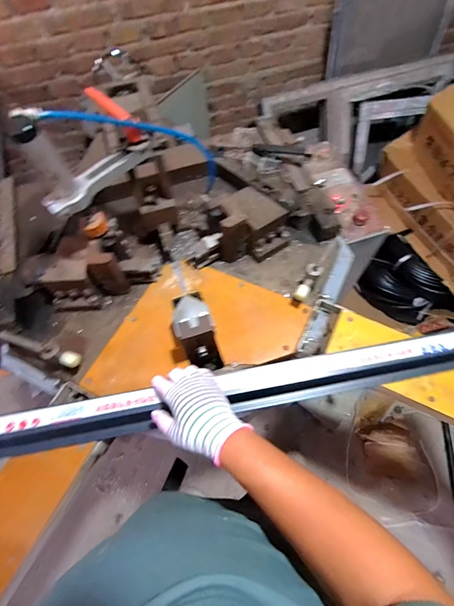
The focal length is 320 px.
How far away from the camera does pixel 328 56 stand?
4.810 feet

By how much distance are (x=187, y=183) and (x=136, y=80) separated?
0.451m

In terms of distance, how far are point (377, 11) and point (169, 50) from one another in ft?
3.071

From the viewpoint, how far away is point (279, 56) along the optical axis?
150.0 cm

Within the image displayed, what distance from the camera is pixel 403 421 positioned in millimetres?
1439

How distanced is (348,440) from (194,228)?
1174 millimetres

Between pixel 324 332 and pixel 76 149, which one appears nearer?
pixel 324 332

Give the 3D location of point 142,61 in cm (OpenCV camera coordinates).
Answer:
(-34.8, -99.8, 130.7)

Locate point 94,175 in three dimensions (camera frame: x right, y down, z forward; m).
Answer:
(-0.219, -0.211, 0.522)

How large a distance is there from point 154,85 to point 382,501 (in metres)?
2.010

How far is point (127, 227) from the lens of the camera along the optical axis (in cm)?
71.7

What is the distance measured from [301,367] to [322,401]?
92.2cm

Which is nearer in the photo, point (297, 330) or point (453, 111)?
point (297, 330)

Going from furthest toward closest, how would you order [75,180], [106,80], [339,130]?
[339,130] > [106,80] > [75,180]

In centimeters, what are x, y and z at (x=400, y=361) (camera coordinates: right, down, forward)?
(29.5, 9.9, 53.6)

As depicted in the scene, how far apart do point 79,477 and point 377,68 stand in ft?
6.710

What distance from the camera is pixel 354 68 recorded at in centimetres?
152.4

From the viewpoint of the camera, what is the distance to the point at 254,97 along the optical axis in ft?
5.398

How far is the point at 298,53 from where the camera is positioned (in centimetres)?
150.1

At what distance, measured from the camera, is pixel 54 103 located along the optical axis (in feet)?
4.269

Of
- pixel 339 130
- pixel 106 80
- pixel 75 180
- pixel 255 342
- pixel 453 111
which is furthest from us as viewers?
pixel 339 130

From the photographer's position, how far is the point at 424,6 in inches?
56.87

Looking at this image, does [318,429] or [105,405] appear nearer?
[105,405]
